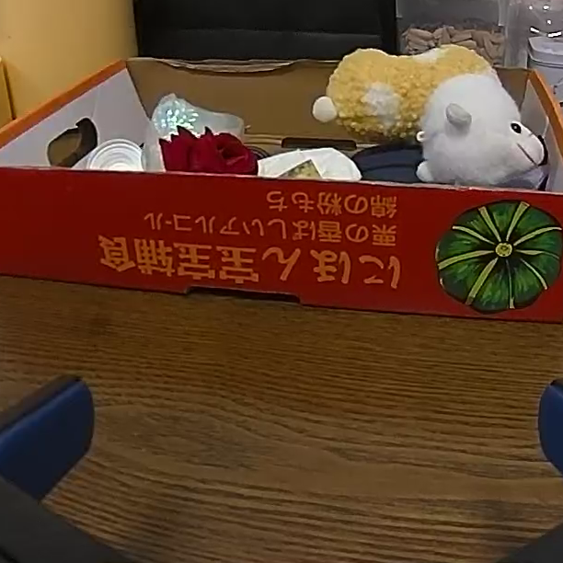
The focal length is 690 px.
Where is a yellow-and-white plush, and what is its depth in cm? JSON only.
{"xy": [375, 99], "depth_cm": 38.7}
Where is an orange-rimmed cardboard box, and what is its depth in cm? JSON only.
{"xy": [407, 248], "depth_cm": 30.9}
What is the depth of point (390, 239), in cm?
30.8
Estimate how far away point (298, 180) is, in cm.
30.1
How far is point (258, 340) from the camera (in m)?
0.313
